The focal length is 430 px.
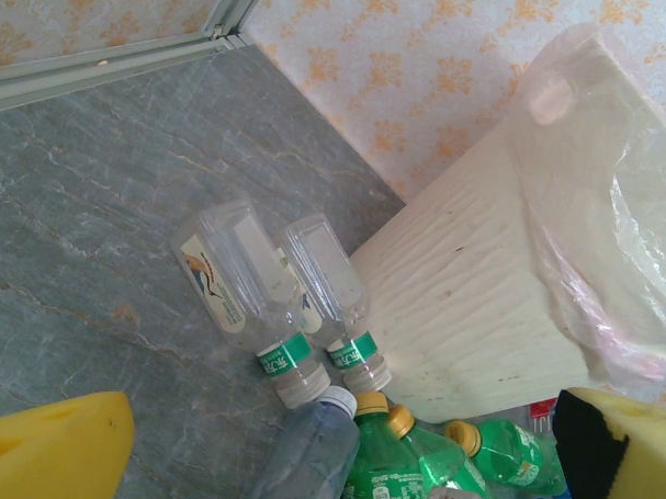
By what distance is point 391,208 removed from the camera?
0.618 meters

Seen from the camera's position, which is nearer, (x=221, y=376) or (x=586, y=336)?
(x=586, y=336)

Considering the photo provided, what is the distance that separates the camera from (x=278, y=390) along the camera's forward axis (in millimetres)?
330

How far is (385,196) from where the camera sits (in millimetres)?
627

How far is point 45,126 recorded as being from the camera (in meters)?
0.334

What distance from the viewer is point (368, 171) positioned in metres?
0.632

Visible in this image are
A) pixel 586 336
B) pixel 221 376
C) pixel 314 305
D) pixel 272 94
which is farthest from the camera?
pixel 272 94

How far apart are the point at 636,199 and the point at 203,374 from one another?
11.79 inches

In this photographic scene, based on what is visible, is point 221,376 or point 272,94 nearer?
point 221,376

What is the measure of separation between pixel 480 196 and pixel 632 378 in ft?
0.536

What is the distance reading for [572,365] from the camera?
1.019 ft

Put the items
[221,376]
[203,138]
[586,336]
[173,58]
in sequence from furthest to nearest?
[173,58] > [203,138] > [221,376] > [586,336]

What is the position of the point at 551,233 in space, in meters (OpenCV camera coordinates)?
(0.141, -0.011, 0.277)

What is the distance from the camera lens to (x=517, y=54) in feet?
1.794

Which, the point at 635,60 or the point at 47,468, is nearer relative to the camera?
the point at 47,468

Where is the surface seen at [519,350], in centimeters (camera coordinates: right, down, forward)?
(14.0, 7.6, 32.1)

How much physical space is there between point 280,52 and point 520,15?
33.4 cm

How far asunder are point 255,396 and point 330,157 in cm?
35.3

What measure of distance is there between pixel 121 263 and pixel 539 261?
29.4 cm

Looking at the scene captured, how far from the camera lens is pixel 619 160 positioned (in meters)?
0.245

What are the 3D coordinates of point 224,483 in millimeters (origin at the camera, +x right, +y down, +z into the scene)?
(-72, 154, 282)

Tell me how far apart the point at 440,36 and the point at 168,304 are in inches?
19.04

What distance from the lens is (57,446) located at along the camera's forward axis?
72 millimetres
